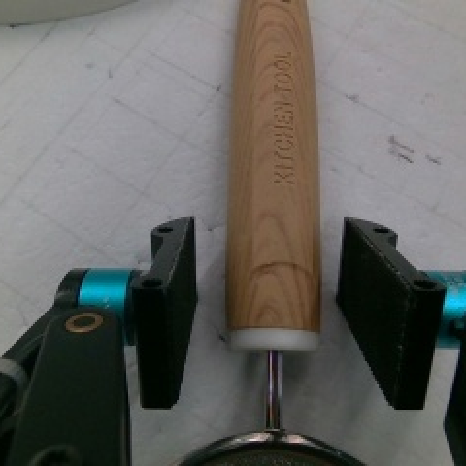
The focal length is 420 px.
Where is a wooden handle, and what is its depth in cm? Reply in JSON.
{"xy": [272, 241], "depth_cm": 9.3}
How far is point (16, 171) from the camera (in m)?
0.117
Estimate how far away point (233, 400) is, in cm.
10.2
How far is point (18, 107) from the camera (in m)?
0.123
